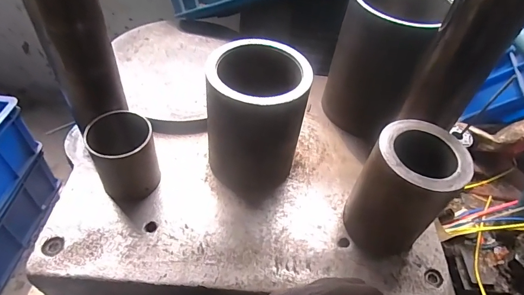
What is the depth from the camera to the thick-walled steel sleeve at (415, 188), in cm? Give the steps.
Edge pixels: (447, 131), (352, 240)
Real span across the line of sight ~ 15.7 cm
Span in the image = sqrt((447 - 352)**2 + (240 - 131)**2) = 145 px
Focal length ~ 350 px
Depth = focal length * real span / span in the image = 350 * 15.7 / 145 = 37.9 cm
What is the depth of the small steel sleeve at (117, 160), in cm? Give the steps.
Edge pixels: (122, 109), (122, 201)
Real span across the line of sight ~ 10.7 cm
Span in the image = 201 - 109 = 92 px
Depth = focal length * real span / span in the image = 350 * 10.7 / 92 = 40.7 cm
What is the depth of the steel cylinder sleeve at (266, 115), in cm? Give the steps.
Edge pixels: (256, 38), (256, 193)
Real span across the line of sight ~ 18.7 cm
Span in the image = 193 - 38 = 155 px
Depth = focal length * real span / span in the image = 350 * 18.7 / 155 = 42.2 cm
